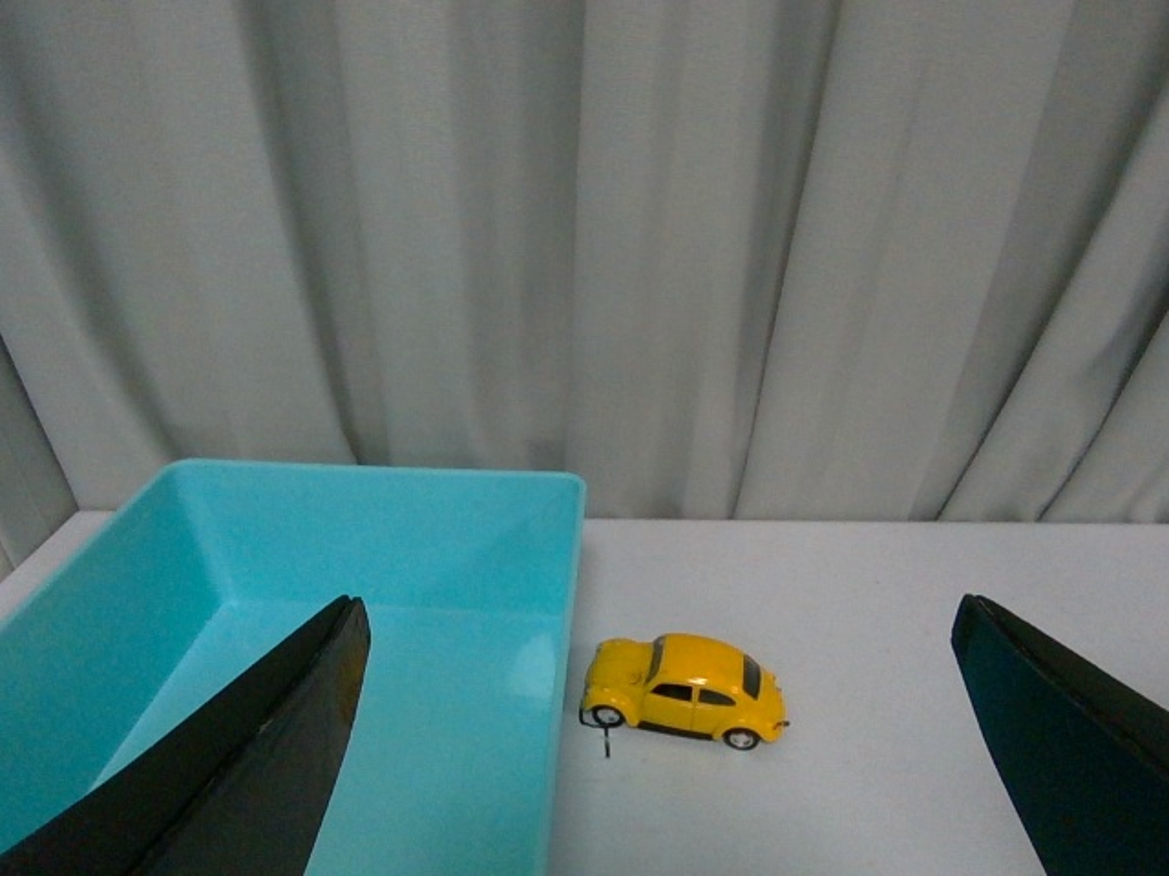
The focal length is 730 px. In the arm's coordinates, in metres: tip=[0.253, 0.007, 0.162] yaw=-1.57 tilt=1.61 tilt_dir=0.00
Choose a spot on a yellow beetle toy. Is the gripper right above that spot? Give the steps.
Yellow beetle toy: at (685, 687)
Going straight down, the gripper lands: below the picture
Gap right in the picture ≈ 0.048 m
Gap up in the picture ≈ 0.192 m
Picture right, in the arm's axes = (cos(yaw), sin(yaw)) = (cos(-1.57), sin(-1.57)) = (0.001, -1.000)
Picture up, in the arm's axes = (-sin(yaw), cos(yaw)) = (1.000, 0.001)
Move = gap right * picture right + gap up * picture up = 0.048 * (0.001, -1.000) + 0.192 * (1.000, 0.001) = (0.192, -0.048) m
Goal = tip + move = (0.253, 0.007) + (0.192, -0.048) = (0.445, -0.041) m
Length of the move = sqrt(0.192^2 + (-0.048)^2) = 0.198 m
Lined up (within 0.02 m)? 0.198 >= 0.02, so no
